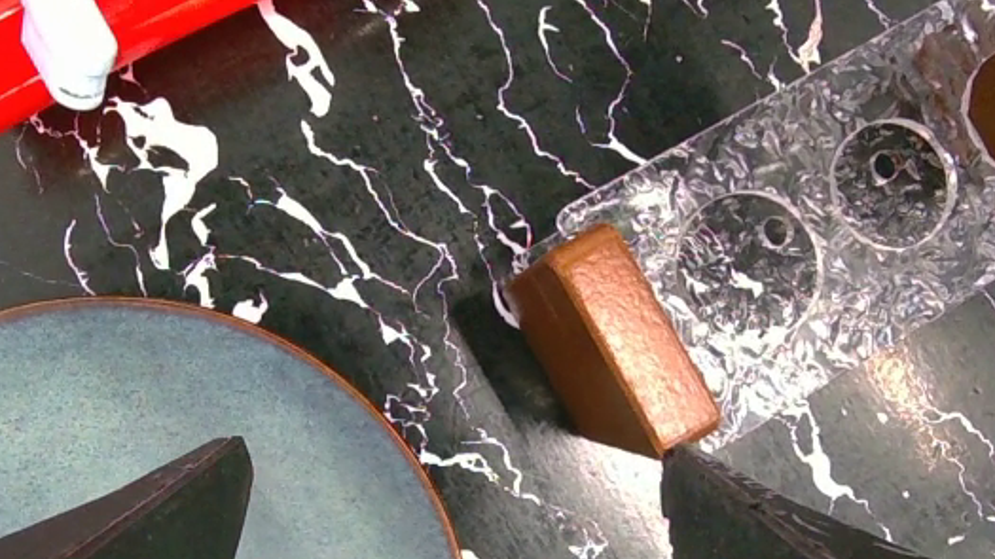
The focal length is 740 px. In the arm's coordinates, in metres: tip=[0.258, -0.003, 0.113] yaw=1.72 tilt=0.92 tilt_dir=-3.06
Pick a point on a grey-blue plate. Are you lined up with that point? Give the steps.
Grey-blue plate: pixel (35, 408)
Spot straight below the gripper: (428, 440)
Error right in the image ≈ -0.121 m
Error up in the image ≈ 0.010 m
Image right, in the arm's axes = (cos(yaw), sin(yaw)) = (cos(1.72), sin(1.72)) = (-0.149, 0.989)
Image up, in the arm's axes = (-sin(yaw), cos(yaw)) = (-0.989, -0.149)
Move = error right · image right + error up · image up = -0.121 · (-0.149, 0.989) + 0.010 · (-0.989, -0.149) = (0.008, -0.121) m
New position = tip + move = (0.258, -0.003) + (0.008, -0.121) = (0.266, -0.124) m
Distance to move = √(0.008² + (-0.121)²) = 0.121 m
Lined up (within 0.02 m)? 0.121 ≥ 0.02, so no
